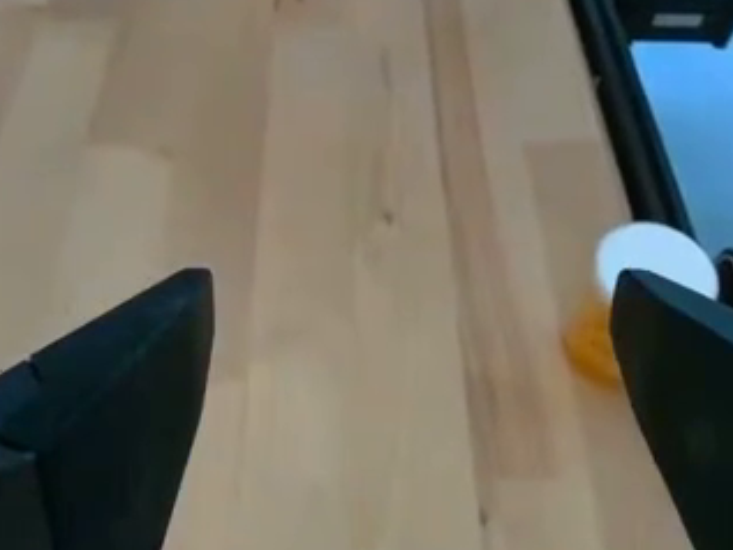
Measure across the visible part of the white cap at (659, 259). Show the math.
Real size ≈ 4.5 cm
Edges: (595, 261), (708, 259)
Apparent size = √((708 − 595)² + (261 − 259)²) = 113 px
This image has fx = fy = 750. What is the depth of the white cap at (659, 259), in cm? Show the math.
Depth = focal length × real size / apparent size = 750 × 4.5 / 113 = 29.9 cm
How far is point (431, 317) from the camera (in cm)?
34.4
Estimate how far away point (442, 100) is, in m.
0.430
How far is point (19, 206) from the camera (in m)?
0.372
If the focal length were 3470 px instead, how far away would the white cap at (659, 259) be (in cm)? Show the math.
Depth = focal length × real size / apparent size = 3470 × 4.5 / 113 = 138.2 cm
